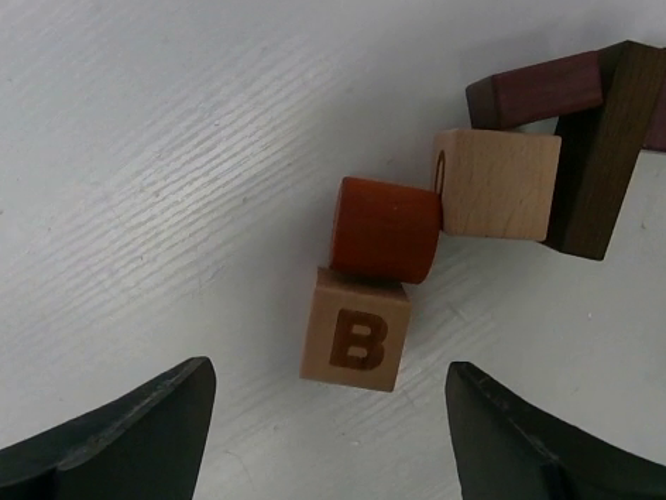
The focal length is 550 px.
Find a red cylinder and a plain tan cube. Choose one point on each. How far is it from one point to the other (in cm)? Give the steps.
Red cylinder: at (387, 229), depth ≈ 15.8 cm
Plain tan cube: at (498, 182), depth ≈ 15.3 cm
Offset across the image ≈ 3.3 cm
Depth offset = 15.8 − 15.3 = 0.5 cm
Total distance = √(offset across the image² + depth offset²) = √(3.3² + 0.5²) = 3.3 cm
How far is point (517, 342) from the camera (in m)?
0.20
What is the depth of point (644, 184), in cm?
18.4
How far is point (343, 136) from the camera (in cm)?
17.5
